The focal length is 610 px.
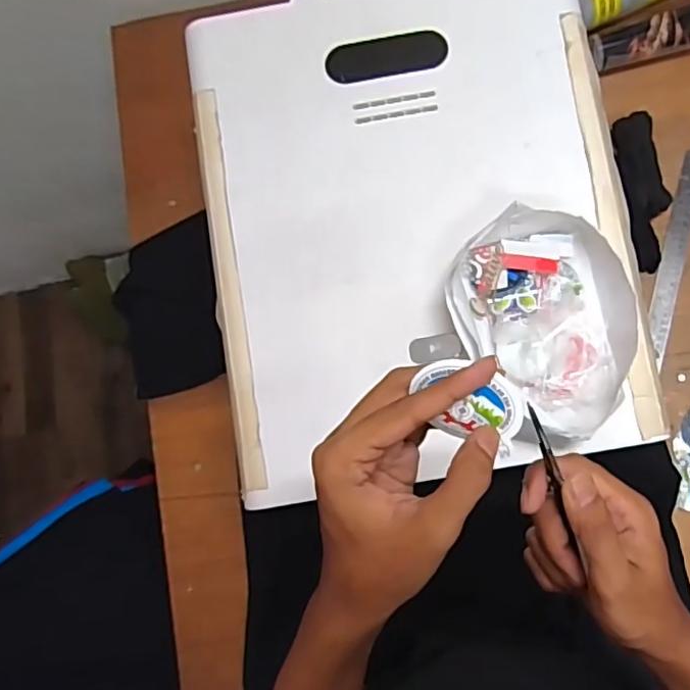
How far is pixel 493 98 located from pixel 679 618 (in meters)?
0.498

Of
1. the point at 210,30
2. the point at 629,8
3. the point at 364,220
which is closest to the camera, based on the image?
the point at 364,220

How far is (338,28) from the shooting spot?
2.138ft

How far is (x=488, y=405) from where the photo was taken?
297 mm

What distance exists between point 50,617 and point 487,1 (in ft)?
3.463

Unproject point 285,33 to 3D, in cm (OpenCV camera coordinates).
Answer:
(-5.1, -30.7, 66.2)

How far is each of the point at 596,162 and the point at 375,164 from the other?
0.705 feet

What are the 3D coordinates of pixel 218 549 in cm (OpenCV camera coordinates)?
(-14.3, 24.5, 73.2)

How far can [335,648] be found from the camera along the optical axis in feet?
1.004

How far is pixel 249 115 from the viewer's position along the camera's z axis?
653mm

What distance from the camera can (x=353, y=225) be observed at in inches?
23.87

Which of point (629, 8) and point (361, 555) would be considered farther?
point (629, 8)

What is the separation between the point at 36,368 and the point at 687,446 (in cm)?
160.4

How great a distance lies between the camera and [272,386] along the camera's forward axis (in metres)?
0.593

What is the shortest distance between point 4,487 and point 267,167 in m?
1.408

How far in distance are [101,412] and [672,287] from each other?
1.435 metres

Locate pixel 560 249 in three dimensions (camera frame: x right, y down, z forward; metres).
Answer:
(0.205, -0.089, 0.555)

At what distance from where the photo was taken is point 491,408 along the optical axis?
0.297m

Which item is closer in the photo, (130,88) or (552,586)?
(552,586)

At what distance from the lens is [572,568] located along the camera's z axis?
1.054 ft

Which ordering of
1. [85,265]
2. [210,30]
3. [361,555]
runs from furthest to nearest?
[85,265] → [210,30] → [361,555]

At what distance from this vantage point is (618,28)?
2.570ft

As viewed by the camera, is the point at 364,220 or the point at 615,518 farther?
the point at 364,220
